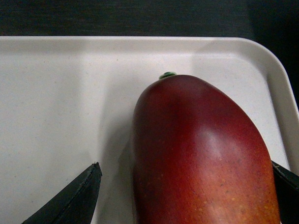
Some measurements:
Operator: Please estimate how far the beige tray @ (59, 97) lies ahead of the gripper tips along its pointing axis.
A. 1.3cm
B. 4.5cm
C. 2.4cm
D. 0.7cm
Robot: B. 4.5cm
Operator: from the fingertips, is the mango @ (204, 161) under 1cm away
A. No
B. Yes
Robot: A. No
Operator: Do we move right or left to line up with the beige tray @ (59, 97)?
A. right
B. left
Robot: B. left
